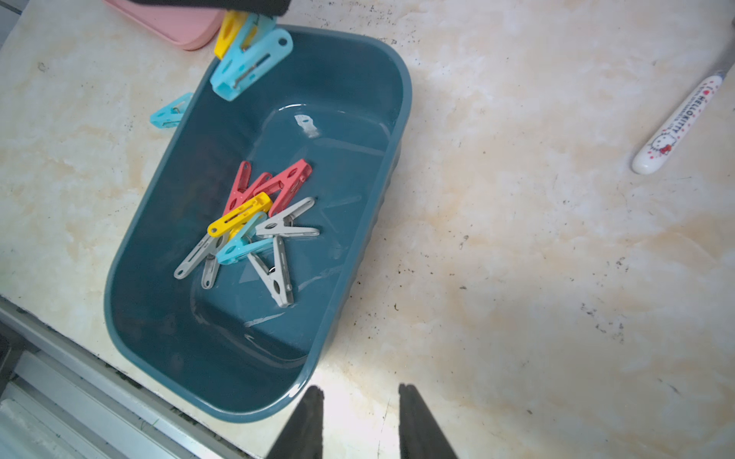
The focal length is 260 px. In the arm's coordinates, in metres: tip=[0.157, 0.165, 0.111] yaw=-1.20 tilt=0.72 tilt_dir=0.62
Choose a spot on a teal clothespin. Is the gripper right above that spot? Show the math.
Teal clothespin: pixel (249, 65)
Going straight down, the gripper lands at: (393, 344)
Error right in the picture ≈ -0.087 m
Error up in the picture ≈ 0.172 m
Picture right, in the arm's axes = (cos(yaw), sin(yaw)) = (cos(-1.20), sin(-1.20)) = (0.362, -0.932)
Picture up, in the arm's axes = (-sin(yaw), cos(yaw)) = (0.932, 0.362)
Move = error right * picture right + error up * picture up = -0.087 * (0.362, -0.932) + 0.172 * (0.932, 0.362) = (0.129, 0.143) m
Target = tip + move = (0.157, 0.165) + (0.129, 0.143) = (0.286, 0.308) m
Distance to move = sqrt(0.129^2 + 0.143^2) = 0.193 m
Lined up (within 0.02 m)? 0.193 >= 0.02, so no
